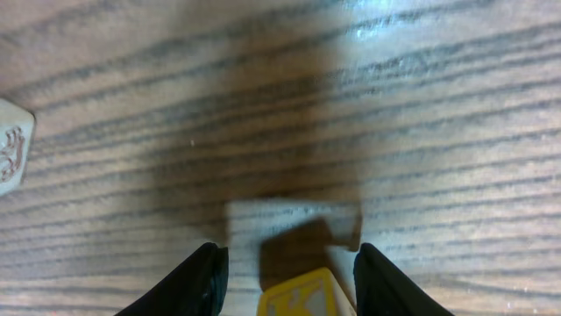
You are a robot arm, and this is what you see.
Work out how much the end effector should move sideways and vertically to point at the cream lettered wooden cube near column 16, row 118. Answer in cm. Answer: left 8.0 cm, then up 4.5 cm
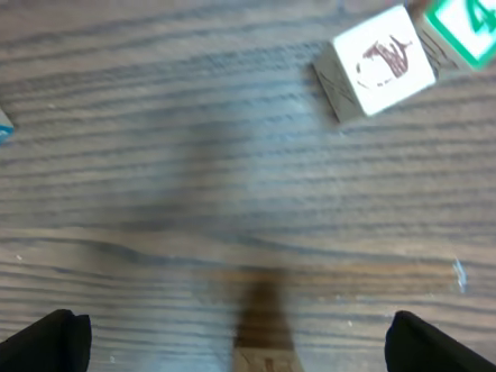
Work out how much the end effector should move sideways and vertically to point at the green-printed cube near column 466, row 28. Answer in cm. Answer: right 8.8 cm, then up 7.1 cm
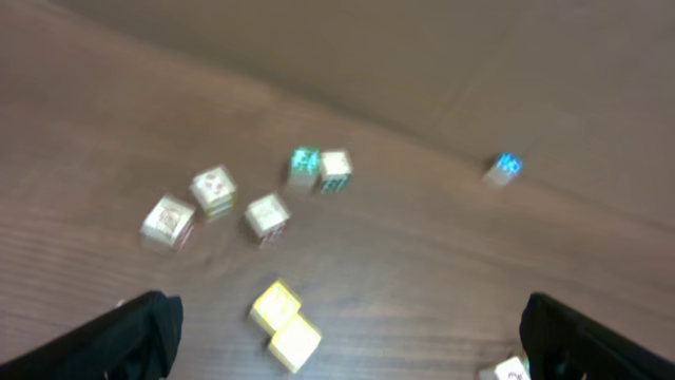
Work out how much the end effector should move sideways and vertically to point at the cream lettered wooden cube near column 296, row 339. Answer in cm. Answer: left 3.3 cm, then down 15.3 cm
